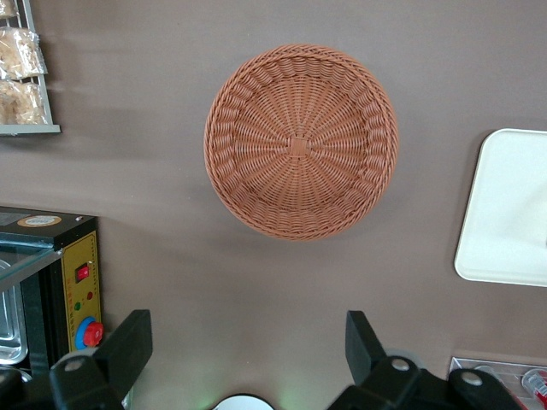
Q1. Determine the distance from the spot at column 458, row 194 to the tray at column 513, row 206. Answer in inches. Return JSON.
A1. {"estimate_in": 3.8}

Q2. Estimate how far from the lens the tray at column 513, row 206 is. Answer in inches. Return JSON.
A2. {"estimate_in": 22.1}

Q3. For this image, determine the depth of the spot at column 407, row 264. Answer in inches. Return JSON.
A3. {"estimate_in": 23.6}

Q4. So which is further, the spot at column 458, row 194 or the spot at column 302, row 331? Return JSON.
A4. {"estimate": "spot at column 302, row 331"}

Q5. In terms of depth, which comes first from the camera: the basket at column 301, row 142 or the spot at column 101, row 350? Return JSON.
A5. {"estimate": "spot at column 101, row 350"}

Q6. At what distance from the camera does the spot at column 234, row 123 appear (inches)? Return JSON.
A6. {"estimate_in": 21.1}

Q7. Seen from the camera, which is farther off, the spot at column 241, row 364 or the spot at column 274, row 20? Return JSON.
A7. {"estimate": "spot at column 241, row 364"}

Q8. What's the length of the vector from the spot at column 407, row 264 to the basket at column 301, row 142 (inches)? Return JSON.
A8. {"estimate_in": 11.5}

